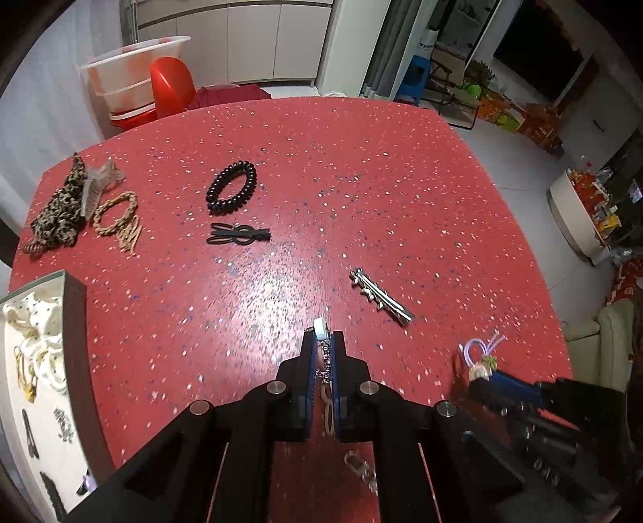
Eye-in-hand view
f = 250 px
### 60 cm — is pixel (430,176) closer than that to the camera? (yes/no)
Yes

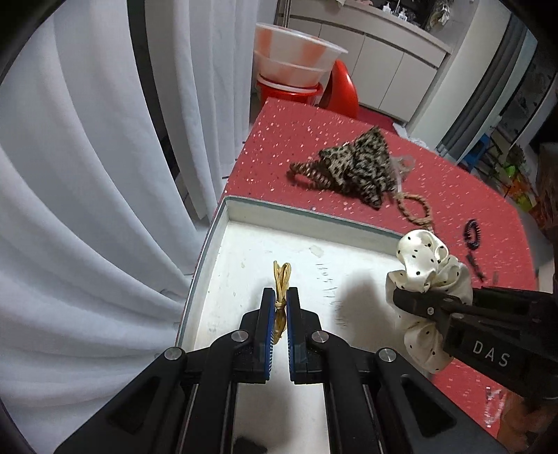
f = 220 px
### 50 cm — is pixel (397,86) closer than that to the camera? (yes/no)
No

